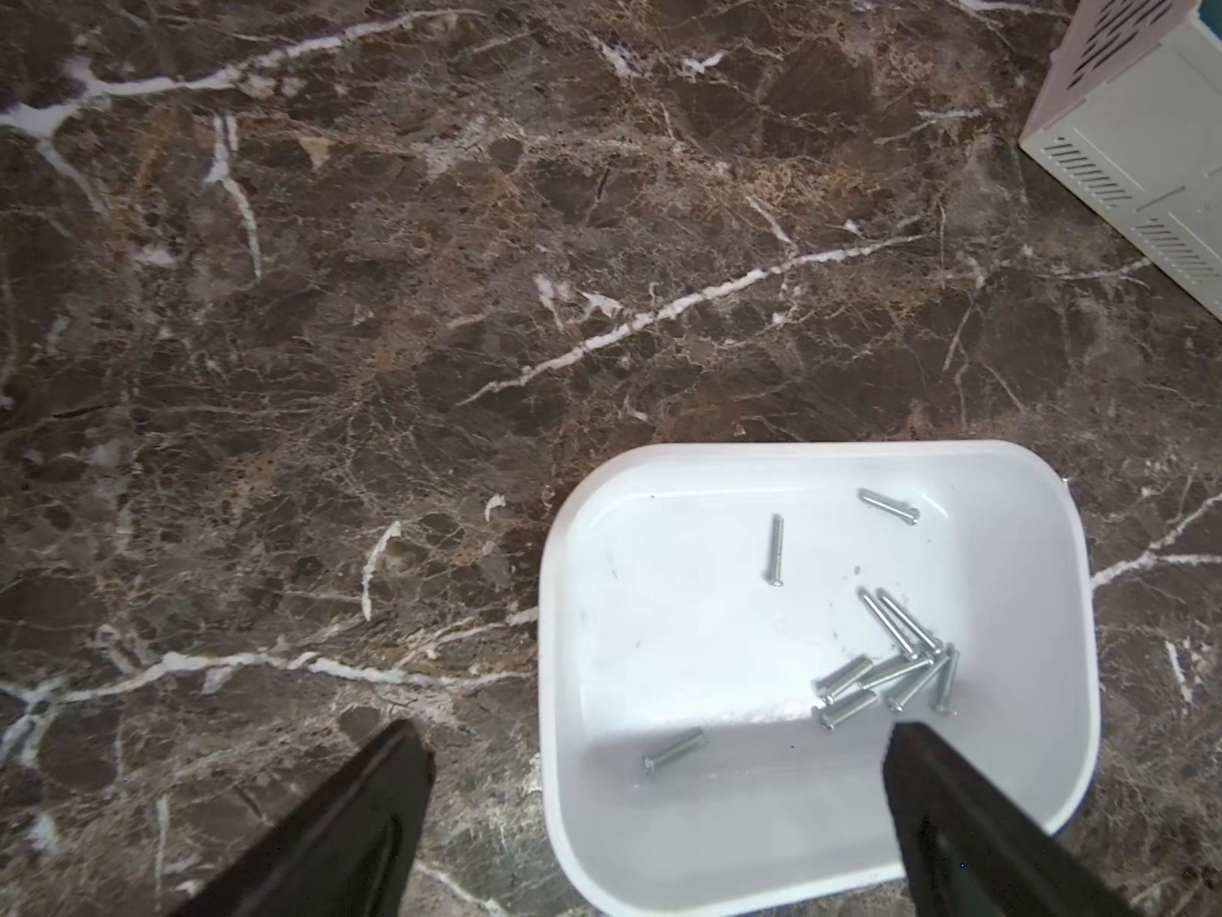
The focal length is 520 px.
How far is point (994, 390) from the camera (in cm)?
31.1
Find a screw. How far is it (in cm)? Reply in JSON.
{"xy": [870, 498], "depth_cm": 28.2}
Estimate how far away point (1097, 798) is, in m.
0.306
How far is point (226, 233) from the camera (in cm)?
22.6
